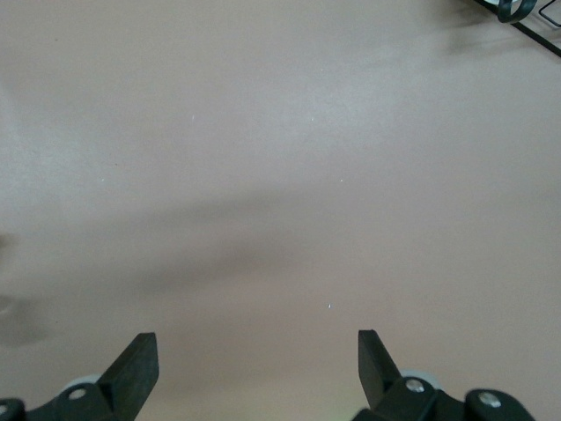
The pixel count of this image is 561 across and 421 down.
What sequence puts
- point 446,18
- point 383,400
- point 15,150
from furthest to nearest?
point 15,150, point 446,18, point 383,400

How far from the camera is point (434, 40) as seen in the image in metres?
0.54

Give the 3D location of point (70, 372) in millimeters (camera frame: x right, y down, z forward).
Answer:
(-402, 309, 645)

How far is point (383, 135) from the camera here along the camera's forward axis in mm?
563

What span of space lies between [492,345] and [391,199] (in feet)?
1.12

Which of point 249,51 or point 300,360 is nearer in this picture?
point 249,51

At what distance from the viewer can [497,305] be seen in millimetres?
610

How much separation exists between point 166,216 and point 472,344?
604mm

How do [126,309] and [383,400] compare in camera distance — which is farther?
[126,309]

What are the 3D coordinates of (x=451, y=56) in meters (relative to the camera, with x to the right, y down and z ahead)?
(0.273, -0.246, 0.540)

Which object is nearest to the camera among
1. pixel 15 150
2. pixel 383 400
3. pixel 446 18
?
pixel 383 400

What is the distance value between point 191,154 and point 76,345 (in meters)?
0.42

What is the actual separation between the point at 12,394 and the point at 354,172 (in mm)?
768

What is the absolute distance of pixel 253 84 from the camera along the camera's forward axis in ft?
1.81

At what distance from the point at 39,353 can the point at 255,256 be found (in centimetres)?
45.5

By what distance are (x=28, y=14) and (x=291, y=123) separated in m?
0.45

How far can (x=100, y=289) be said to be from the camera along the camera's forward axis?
61.6cm

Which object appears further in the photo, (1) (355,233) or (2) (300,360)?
(2) (300,360)

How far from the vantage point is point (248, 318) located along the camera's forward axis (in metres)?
0.62

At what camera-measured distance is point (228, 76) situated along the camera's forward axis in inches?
21.67

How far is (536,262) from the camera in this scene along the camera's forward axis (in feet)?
1.95

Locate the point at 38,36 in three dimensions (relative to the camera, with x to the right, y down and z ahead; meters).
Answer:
(-0.388, -0.278, 0.544)

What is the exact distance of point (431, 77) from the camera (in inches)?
21.51
